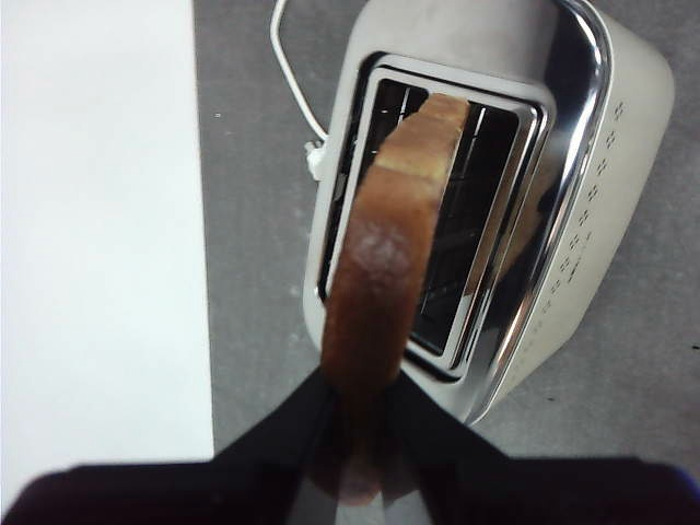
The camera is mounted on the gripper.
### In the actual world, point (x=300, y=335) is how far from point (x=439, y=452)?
591 millimetres

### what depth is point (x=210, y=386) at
841 millimetres

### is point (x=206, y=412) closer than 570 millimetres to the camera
no

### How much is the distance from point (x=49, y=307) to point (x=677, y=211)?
675 millimetres

